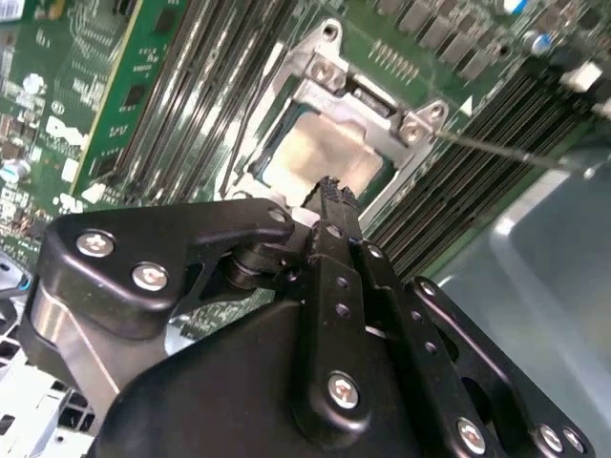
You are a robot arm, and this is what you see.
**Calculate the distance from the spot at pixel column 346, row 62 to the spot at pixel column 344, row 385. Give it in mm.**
127 millimeters

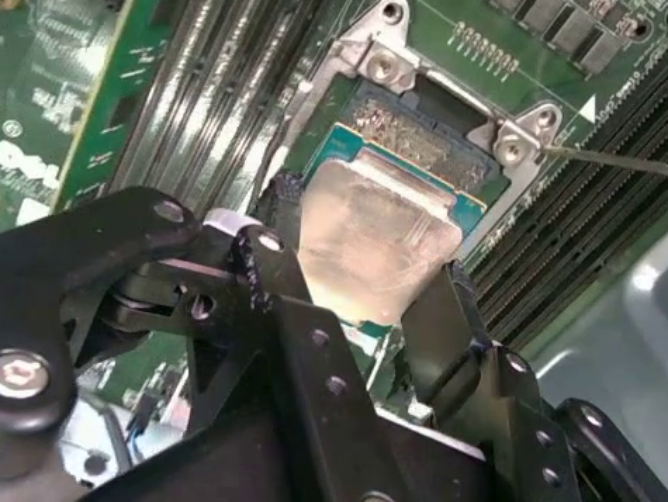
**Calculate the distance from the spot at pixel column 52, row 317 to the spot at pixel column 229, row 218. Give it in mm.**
60 millimeters

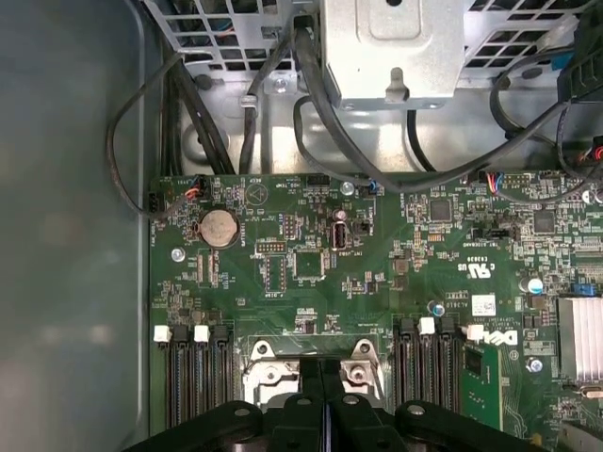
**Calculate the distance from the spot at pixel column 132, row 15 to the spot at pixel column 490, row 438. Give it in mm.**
238 millimeters

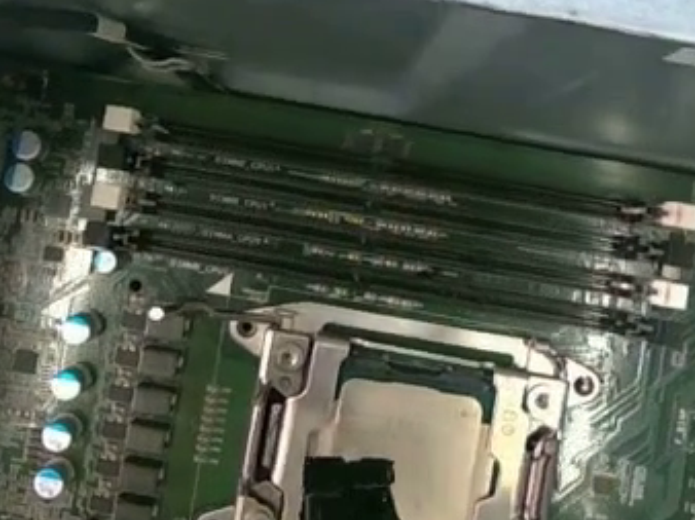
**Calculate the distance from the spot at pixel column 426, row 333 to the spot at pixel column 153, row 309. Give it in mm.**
74 millimeters

